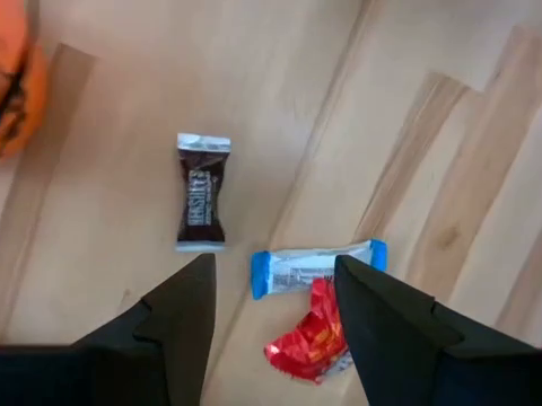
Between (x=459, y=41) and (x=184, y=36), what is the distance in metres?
0.179

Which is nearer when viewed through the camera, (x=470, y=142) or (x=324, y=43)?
(x=324, y=43)

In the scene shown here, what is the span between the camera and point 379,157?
0.825 feet

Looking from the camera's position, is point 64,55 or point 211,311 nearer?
point 211,311

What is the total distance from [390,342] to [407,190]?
7.80 inches

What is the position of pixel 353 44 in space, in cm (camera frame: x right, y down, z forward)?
(5.2, -10.1, 23.8)

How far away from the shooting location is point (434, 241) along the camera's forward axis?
0.267 meters

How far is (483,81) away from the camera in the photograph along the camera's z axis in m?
0.256

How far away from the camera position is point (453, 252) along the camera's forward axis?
0.889 feet

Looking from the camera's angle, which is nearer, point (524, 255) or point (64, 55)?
point (64, 55)

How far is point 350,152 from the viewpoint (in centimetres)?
24.8

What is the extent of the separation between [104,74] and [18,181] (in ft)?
0.277

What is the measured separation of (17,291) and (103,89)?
0.141 meters

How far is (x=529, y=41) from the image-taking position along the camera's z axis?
0.846ft

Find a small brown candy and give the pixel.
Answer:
(201, 203)

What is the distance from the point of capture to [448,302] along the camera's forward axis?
0.906 feet

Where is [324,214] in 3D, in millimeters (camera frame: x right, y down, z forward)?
(36, 8, 250)

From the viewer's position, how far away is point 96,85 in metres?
0.214
